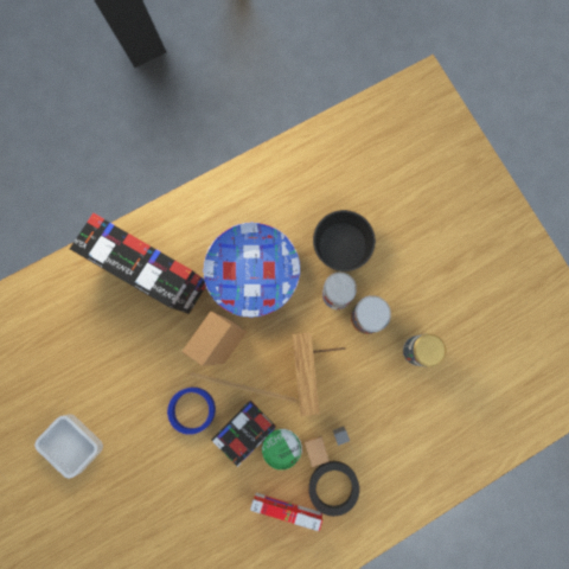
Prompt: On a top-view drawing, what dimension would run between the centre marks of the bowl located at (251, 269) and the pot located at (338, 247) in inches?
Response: 8.2 inches

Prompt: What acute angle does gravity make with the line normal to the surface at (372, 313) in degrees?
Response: 0°

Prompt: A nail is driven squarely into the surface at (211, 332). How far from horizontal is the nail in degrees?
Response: 90°

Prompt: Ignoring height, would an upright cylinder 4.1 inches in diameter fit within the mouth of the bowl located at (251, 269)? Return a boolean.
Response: true

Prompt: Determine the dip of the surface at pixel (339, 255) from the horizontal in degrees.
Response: 0°

